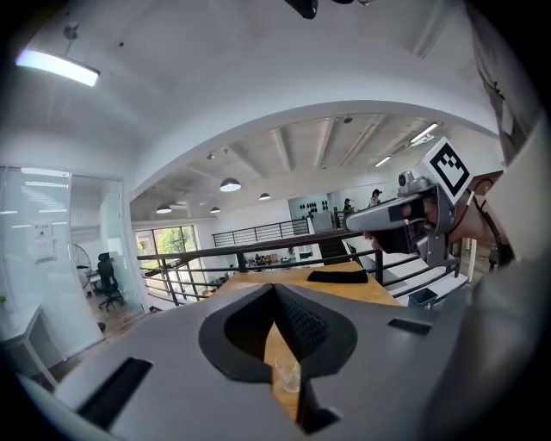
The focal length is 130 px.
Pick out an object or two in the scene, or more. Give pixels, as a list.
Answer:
- cup (287, 375)

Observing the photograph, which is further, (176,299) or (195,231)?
(195,231)

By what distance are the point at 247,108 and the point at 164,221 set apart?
5423mm

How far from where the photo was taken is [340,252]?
592.6 cm

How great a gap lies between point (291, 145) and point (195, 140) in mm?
3884

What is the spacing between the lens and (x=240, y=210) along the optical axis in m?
7.593

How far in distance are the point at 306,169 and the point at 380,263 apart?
667.6 centimetres

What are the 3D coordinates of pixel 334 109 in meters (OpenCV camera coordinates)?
(0.607, -1.109, 0.987)

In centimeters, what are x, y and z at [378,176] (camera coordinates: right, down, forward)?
(603.3, -257.9, 605.9)

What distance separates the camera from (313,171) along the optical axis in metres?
6.702

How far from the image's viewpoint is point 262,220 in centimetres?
747.7

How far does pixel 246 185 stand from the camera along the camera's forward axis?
694.2cm

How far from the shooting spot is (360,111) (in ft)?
3.227

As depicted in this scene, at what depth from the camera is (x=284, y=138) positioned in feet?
12.481

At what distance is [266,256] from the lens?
7.653 m

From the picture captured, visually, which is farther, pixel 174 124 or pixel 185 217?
pixel 185 217

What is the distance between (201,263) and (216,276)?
1179 mm

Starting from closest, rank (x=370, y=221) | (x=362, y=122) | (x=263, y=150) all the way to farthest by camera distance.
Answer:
(x=370, y=221) < (x=362, y=122) < (x=263, y=150)
